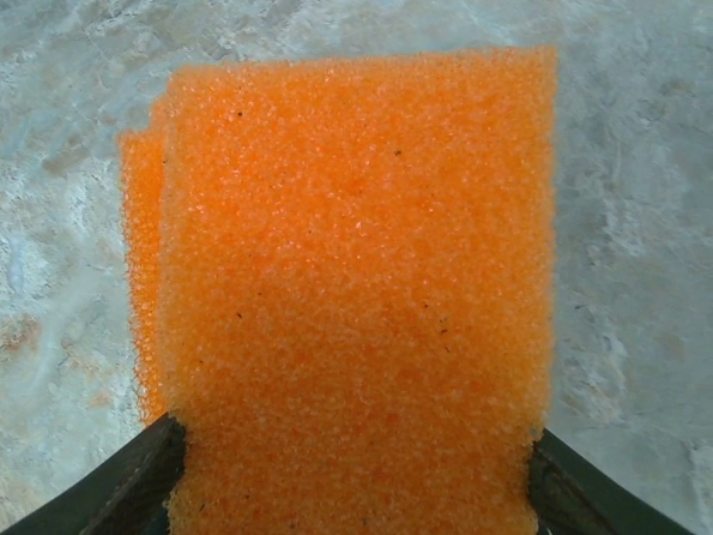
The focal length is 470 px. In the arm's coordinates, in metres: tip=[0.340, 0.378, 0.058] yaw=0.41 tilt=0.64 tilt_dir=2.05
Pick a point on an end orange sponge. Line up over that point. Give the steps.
End orange sponge: pixel (354, 260)
Going straight down, the gripper lands at: (344, 419)
Error right in the picture ≈ 0.003 m
Error up in the picture ≈ 0.028 m
Picture right, in the arm's axes = (cos(yaw), sin(yaw)) = (cos(0.41), sin(0.41)) = (0.917, 0.399)
Picture up, in the arm's axes = (-sin(yaw), cos(yaw)) = (-0.399, 0.917)
Move = error right · picture right + error up · picture up = 0.003 · (0.917, 0.399) + 0.028 · (-0.399, 0.917) = (-0.008, 0.027) m
Target = tip + move = (0.340, 0.378) + (-0.008, 0.027) = (0.332, 0.405) m
Distance to move = √((-0.008)² + 0.027²) = 0.028 m
Lined up already (within 0.02 m)? 0.028 ≥ 0.02, so no
